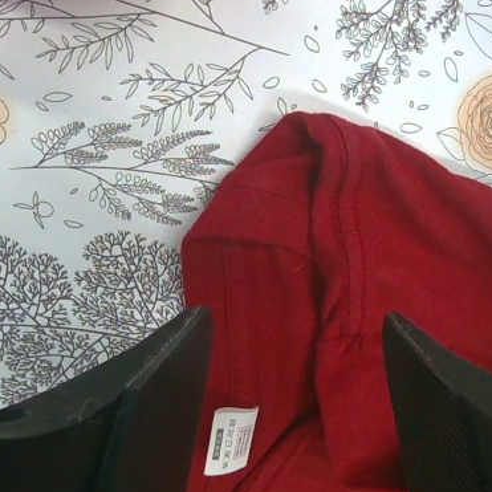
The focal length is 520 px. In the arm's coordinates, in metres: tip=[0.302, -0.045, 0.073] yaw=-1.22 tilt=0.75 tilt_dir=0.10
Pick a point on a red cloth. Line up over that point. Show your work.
Red cloth: at (336, 228)
Going straight down, the gripper lands at: (265, 286)
Gap right in the image ≈ 0.025 m
Gap up in the image ≈ 0.022 m
Image right, in the arm's axes = (cos(yaw), sin(yaw)) = (cos(-1.22), sin(-1.22)) = (0.344, -0.939)
Image up, in the arm's axes = (-sin(yaw), cos(yaw)) = (0.939, 0.344)
Move = gap right · image right + gap up · image up = 0.025 · (0.344, -0.939) + 0.022 · (0.939, 0.344) = (0.029, -0.016) m
Target = tip + move = (0.302, -0.045) + (0.029, -0.016) = (0.331, -0.061) m
Length of the move = √(0.029² + (-0.016)²) = 0.033 m
Lined up before moving (within 0.02 m)? 0.033 ≥ 0.02, so no
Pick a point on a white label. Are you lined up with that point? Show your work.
White label: at (232, 432)
Going straight down, the gripper lands at: (265, 286)
Gap right in the image ≈ -0.014 m
Gap up in the image ≈ -0.056 m
Image right, in the arm's axes = (cos(yaw), sin(yaw)) = (cos(-1.22), sin(-1.22)) = (0.344, -0.939)
Image up, in the arm's axes = (-sin(yaw), cos(yaw)) = (0.939, 0.344)
Move = gap right · image right + gap up · image up = -0.014 · (0.344, -0.939) + (-0.056) · (0.939, 0.344) = (-0.057, -0.006) m
Target = tip + move = (0.302, -0.045) + (-0.057, -0.006) = (0.245, -0.051) m
Length of the move = √((-0.057)² + (-0.006)²) = 0.057 m
Lined up (within 0.02 m)? 0.057 ≥ 0.02, so no
